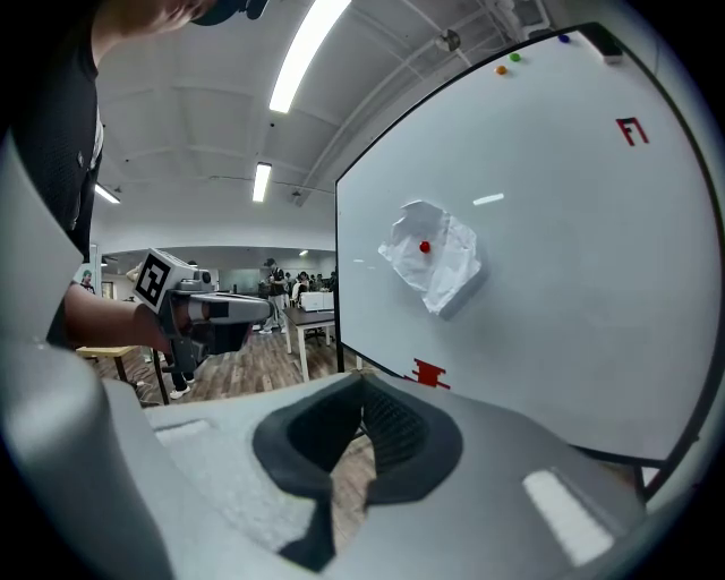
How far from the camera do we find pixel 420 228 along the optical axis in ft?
1.44

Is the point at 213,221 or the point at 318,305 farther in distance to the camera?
the point at 213,221

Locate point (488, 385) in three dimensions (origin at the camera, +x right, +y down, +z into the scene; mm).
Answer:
(274, 214, 295)

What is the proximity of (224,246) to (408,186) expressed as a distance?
4630mm

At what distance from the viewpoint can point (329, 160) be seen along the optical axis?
2.84m

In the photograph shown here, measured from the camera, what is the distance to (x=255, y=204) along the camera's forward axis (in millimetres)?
3585

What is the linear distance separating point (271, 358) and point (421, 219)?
2.92 meters

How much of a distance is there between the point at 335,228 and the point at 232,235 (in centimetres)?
406.9

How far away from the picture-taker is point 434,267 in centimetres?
41.5

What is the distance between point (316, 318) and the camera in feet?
6.55

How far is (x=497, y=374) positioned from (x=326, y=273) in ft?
16.83

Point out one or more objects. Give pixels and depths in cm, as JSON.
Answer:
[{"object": "paper", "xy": [434, 266], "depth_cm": 41.5}]

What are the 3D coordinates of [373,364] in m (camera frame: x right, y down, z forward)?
(0.038, 0.309, 0.658)

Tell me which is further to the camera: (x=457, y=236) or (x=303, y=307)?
(x=303, y=307)

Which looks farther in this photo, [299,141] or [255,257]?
[255,257]

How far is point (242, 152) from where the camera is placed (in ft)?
7.37

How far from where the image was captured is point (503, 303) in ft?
0.92

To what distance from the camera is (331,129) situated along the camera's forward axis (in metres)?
2.19
